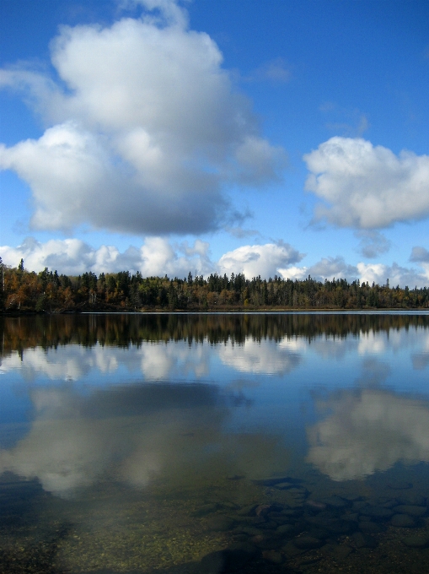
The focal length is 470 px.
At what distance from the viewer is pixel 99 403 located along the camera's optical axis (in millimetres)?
15562

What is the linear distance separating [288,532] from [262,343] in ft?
94.4

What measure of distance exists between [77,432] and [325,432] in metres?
6.53

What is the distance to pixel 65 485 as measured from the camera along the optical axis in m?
8.88

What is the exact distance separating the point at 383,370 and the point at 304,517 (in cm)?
1660

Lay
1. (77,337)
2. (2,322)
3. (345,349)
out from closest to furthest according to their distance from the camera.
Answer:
(345,349) → (77,337) → (2,322)

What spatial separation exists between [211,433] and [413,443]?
504cm

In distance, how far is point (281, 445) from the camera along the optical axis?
11289mm

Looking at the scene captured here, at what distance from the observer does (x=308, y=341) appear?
3734 cm

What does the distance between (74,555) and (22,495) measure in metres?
2.35

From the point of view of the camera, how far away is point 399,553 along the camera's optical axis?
6738 mm

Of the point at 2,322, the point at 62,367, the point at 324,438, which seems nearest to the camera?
the point at 324,438

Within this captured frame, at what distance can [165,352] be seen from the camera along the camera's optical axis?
29.4 metres

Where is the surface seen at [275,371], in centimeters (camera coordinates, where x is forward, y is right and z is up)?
(2191, 285, -397)

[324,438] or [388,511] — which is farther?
[324,438]

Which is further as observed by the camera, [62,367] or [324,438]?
[62,367]

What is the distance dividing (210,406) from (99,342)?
903 inches

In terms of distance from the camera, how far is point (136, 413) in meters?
14.4

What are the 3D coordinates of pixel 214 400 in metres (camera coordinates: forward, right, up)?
(16.11, 0.00, -3.91)

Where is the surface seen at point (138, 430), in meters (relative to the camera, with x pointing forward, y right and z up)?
(12.62, -2.05, -3.86)

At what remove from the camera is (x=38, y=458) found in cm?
1027

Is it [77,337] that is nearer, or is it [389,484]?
[389,484]

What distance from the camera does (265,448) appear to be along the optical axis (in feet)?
36.2
